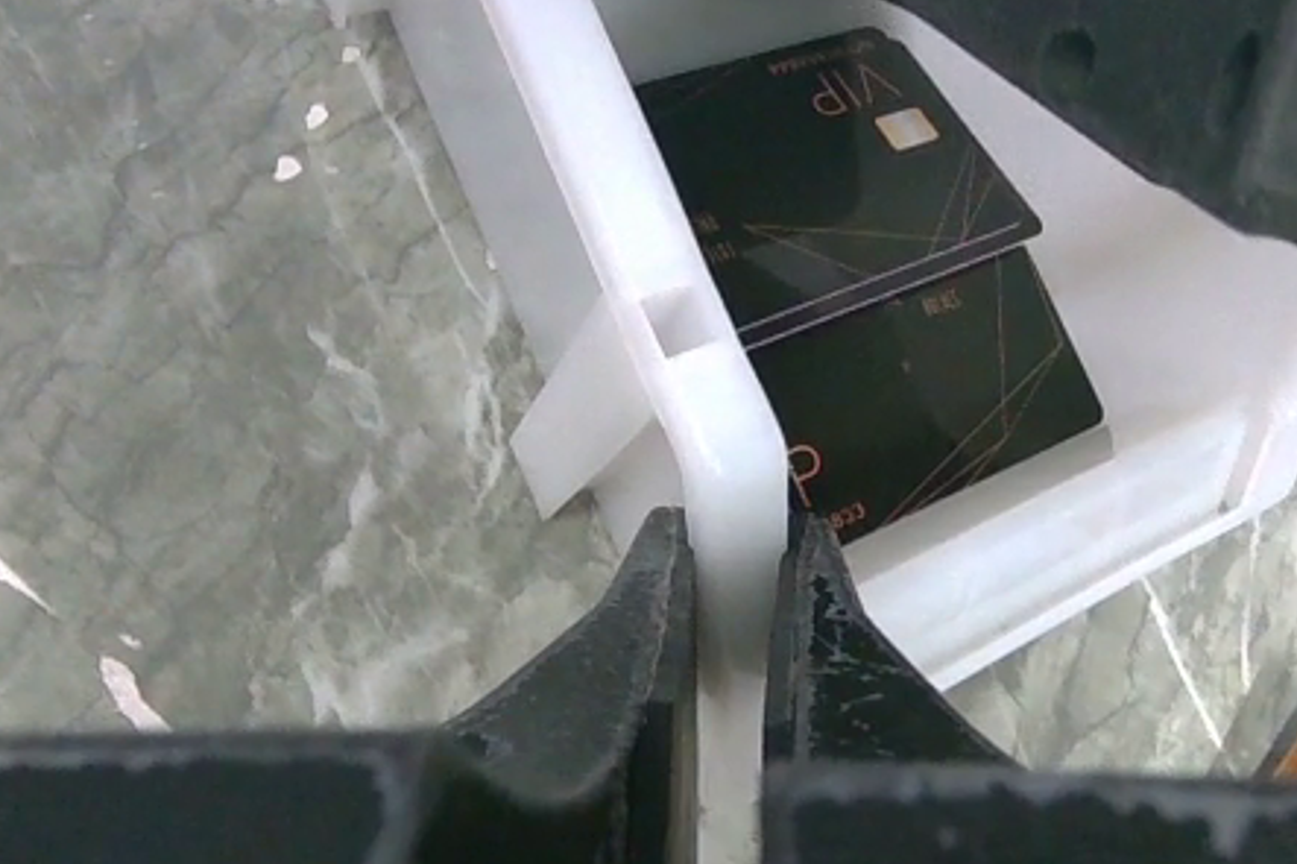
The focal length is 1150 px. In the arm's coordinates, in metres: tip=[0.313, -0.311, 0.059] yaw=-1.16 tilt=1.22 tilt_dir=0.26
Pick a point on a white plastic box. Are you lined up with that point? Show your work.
White plastic box: at (1210, 332)
Going straight down, the gripper lands at: (702, 610)
Gap right in the image ~ 0.080 m
Gap up in the image ~ 0.048 m
Image right, in the arm's axes = (cos(yaw), sin(yaw)) = (cos(-1.16), sin(-1.16)) = (0.399, -0.917)
Image up, in the arm's axes = (-sin(yaw), cos(yaw)) = (0.917, 0.399)
Move = gap right * image right + gap up * image up = 0.080 * (0.399, -0.917) + 0.048 * (0.917, 0.399) = (0.076, -0.054) m
Target = tip + move = (0.313, -0.311) + (0.076, -0.054) = (0.389, -0.365) m
Length of the move = sqrt(0.076**2 + (-0.054)**2) = 0.093 m
Lined up (within 0.02 m)? 0.093 >= 0.02, so no
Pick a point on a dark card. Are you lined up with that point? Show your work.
Dark card: at (835, 185)
Going straight down, the gripper lands at: (702, 610)
Gap right in the image ~ 0.018 m
Gap up in the image ~ 0.077 m
Image right, in the arm's axes = (cos(yaw), sin(yaw)) = (cos(-1.16), sin(-1.16)) = (0.399, -0.917)
Image up, in the arm's axes = (-sin(yaw), cos(yaw)) = (0.917, 0.399)
Move = gap right * image right + gap up * image up = 0.018 * (0.399, -0.917) + 0.077 * (0.917, 0.399) = (0.078, 0.014) m
Target = tip + move = (0.313, -0.311) + (0.078, 0.014) = (0.391, -0.297) m
Length of the move = sqrt(0.078**2 + 0.014**2) = 0.079 m
Lined up (within 0.02 m)? 0.079 >= 0.02, so no
